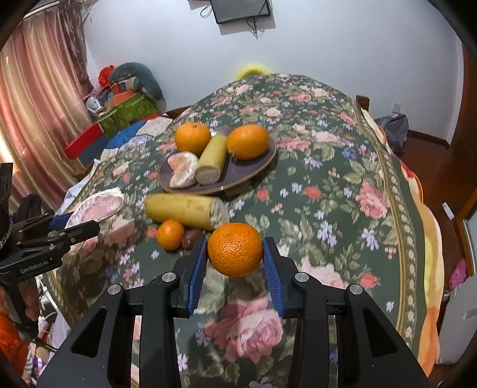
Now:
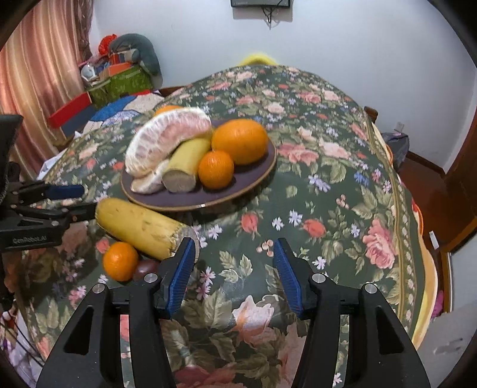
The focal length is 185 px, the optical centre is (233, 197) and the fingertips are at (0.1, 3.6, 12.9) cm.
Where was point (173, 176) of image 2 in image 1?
[203, 172]
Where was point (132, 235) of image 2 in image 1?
[179, 212]
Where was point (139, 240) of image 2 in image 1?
[185, 215]
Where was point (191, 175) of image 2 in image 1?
[216, 168]
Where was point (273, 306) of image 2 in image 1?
[289, 246]
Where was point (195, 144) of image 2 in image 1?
[215, 147]
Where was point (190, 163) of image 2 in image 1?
[215, 159]
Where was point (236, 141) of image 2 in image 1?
[245, 140]
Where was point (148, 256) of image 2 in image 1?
[192, 228]
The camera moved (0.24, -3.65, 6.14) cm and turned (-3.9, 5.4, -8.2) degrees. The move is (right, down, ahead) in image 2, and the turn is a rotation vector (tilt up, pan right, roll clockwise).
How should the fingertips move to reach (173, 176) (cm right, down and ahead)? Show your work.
Match in image 1: (203, 172)
Lens distortion: small
Without the rotation = (203, 172) rotated by (3.9, -5.4, 8.2) degrees = (189, 153)
Parallax in y = 153 - 176 = -23 px
Pixels from centre = 153 - 197 = -44 px
Depth = (focal length · move down - pixels from centre · move ahead) / parallax = (185 · (-3.65) - (-44) · 6.14) / (-23) = (-675.25 - (-270.16)) / (-23) = -405.09 / (-23) = 17.6 cm
Right of the camera ≈ -5.9 cm
Down from the camera ≈ -2.1 cm
From the fingertips = (right, down, depth) - fingertips = (-5.9, -2.1, 17.6) - (0.1, 3.6, 12.9) = (-6.0, -5.7, 4.7) cm
Between the fingers? no
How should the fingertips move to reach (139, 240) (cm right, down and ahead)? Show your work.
Match in image 1: (185, 215)
Lens distortion: too large to triangulate
Depth by eye ≈ 12.8 cm
Right of the camera ≈ -7.3 cm
Down from the camera ≈ 3.3 cm
From the fingertips = (right, down, depth) - fingertips = (-7.3, 3.3, 12.8) - (0.1, 3.6, 12.9) = (-7.4, -0.3, -0.1) cm
Between the fingers? no
